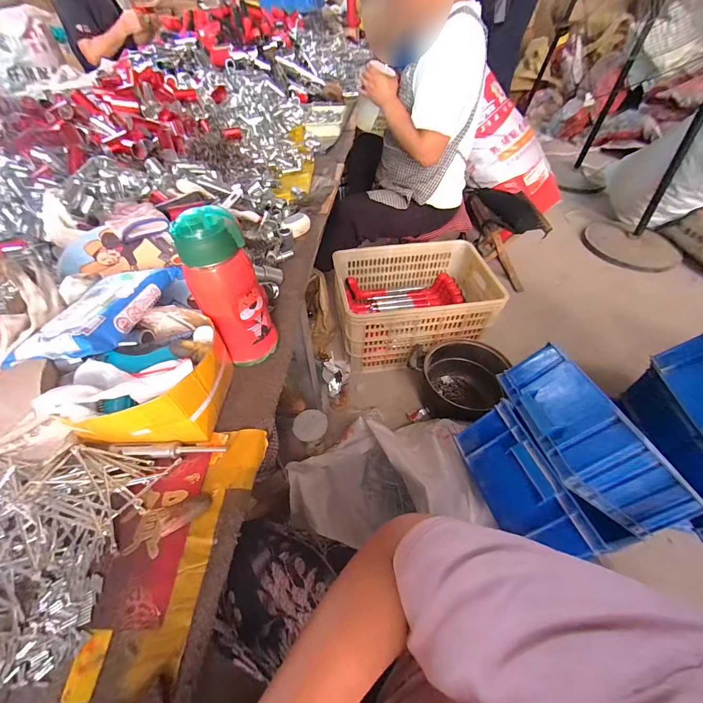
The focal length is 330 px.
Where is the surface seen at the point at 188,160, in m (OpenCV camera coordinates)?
(-0.364, -0.428, 0.744)

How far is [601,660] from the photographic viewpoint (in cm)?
14.6

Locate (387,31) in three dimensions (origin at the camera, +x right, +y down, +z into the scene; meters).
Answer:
(0.120, -1.082, 1.124)

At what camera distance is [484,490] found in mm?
672

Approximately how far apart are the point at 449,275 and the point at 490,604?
4.128ft

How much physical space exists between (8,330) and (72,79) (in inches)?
86.16

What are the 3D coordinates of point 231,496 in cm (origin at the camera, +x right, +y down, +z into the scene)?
(-13.1, 15.7, 36.0)

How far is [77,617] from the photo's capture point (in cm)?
29.4

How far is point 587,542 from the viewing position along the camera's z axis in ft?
1.737

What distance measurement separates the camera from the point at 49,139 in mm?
709

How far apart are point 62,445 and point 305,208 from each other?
0.626 metres

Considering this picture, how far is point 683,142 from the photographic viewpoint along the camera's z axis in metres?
1.470

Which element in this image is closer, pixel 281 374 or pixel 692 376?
pixel 281 374

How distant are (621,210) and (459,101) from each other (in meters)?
1.572

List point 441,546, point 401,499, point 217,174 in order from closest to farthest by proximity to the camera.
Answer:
point 441,546 → point 217,174 → point 401,499

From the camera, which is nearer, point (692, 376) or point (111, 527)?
point (111, 527)

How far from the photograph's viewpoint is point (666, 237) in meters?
1.699

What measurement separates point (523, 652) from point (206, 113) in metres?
1.290

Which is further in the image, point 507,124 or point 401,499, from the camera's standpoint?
point 507,124

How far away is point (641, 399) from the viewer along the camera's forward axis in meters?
0.897

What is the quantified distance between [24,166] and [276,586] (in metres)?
0.931

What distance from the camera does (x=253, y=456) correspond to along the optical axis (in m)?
0.393

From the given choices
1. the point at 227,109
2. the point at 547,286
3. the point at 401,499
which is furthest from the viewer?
the point at 547,286
